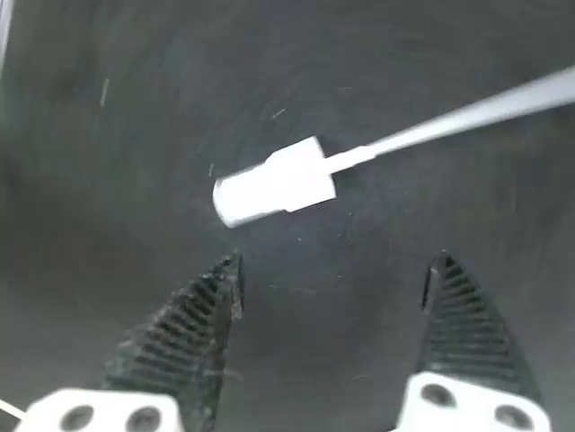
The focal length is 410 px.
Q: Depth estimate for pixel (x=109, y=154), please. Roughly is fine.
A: ~16 centimeters
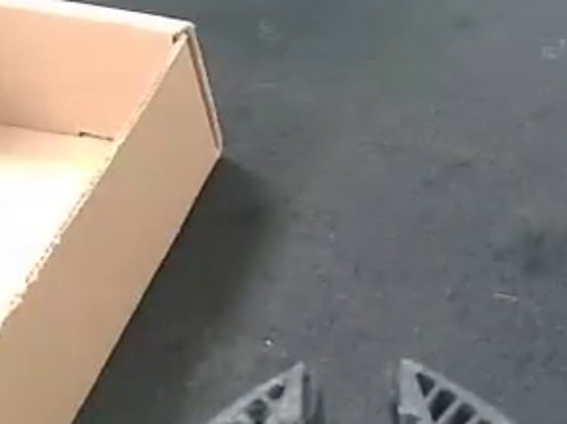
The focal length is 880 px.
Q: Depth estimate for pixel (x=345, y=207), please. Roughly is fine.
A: ~28 centimeters
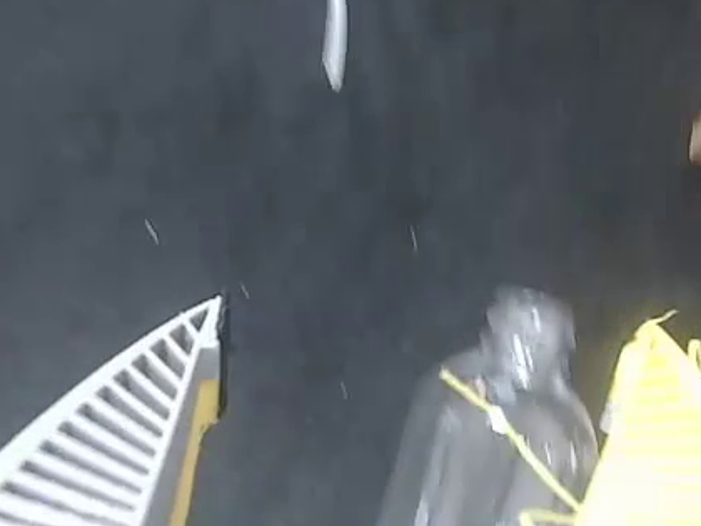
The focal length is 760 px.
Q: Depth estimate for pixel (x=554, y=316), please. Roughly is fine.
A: ~21 centimeters
